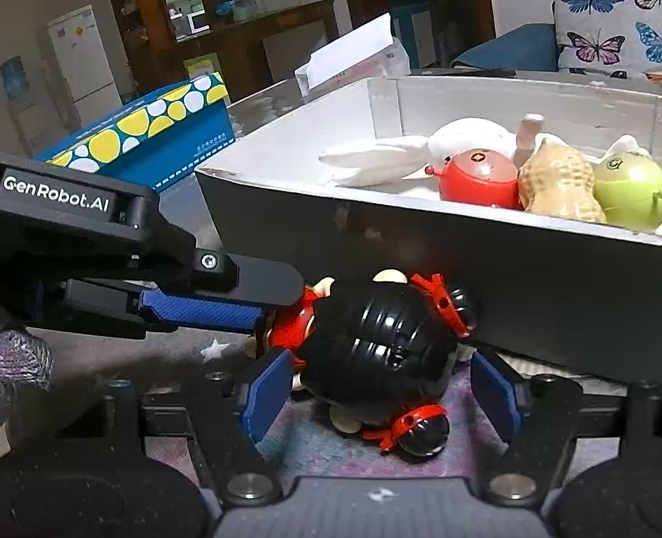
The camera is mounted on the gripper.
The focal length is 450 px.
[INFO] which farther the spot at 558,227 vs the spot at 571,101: The spot at 571,101.
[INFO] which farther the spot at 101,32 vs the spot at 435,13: The spot at 101,32.
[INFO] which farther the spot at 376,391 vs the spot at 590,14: The spot at 590,14.
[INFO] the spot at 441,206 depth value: 0.163 metres.
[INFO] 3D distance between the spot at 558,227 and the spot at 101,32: 4.879 metres.
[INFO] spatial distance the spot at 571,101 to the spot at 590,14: 1.434 metres.
